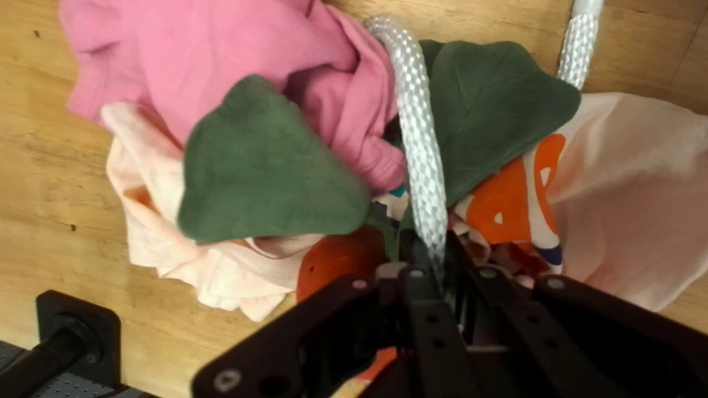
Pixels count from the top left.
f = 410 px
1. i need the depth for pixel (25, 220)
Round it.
13 inches.
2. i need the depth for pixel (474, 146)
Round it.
7 inches.
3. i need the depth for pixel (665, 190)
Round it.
8 inches.
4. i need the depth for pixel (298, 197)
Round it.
6 inches.
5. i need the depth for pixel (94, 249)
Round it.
13 inches.
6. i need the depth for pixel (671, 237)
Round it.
8 inches.
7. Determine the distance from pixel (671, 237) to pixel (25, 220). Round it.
17 inches.
